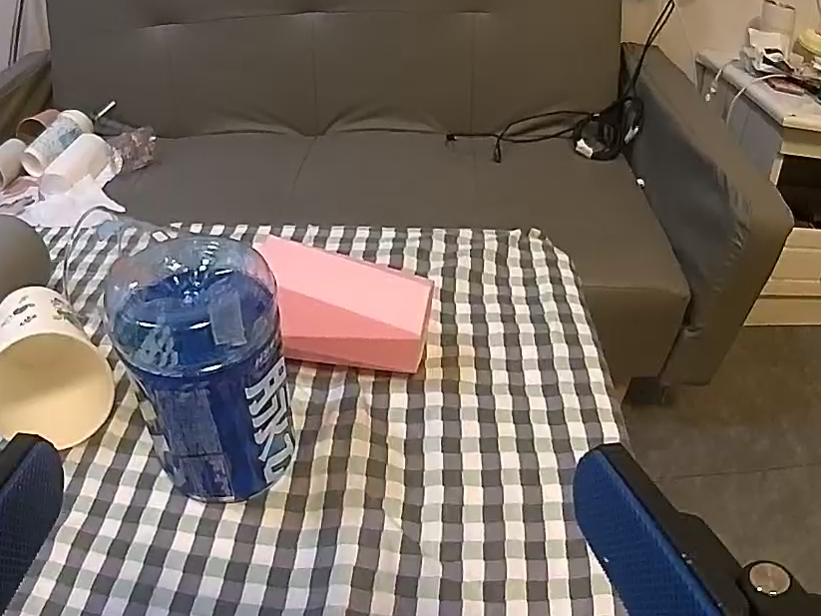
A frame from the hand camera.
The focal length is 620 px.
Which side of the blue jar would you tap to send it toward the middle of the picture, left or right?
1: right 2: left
2: left
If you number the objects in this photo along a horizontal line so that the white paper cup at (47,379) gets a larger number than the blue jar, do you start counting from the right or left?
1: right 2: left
1: right
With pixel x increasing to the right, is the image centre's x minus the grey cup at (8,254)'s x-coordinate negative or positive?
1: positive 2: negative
1: positive
